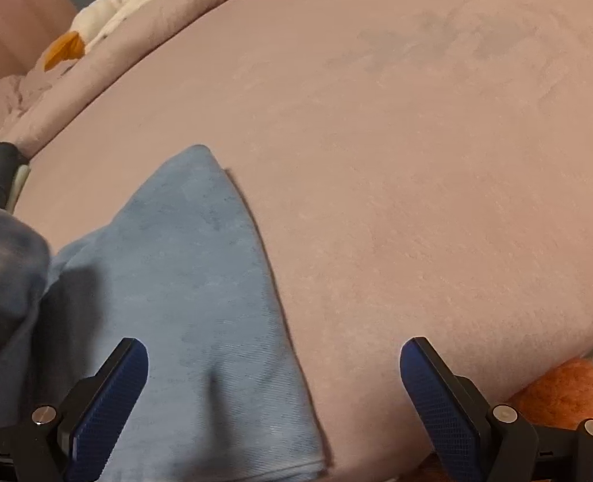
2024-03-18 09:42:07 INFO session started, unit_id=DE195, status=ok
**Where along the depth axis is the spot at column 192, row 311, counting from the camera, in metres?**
0.178 m

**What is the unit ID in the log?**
DE195

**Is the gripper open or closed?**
The gripper is open.

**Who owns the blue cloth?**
I can't tell from the photo who owns it.

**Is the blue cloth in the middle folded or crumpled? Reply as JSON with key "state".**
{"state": "folded"}

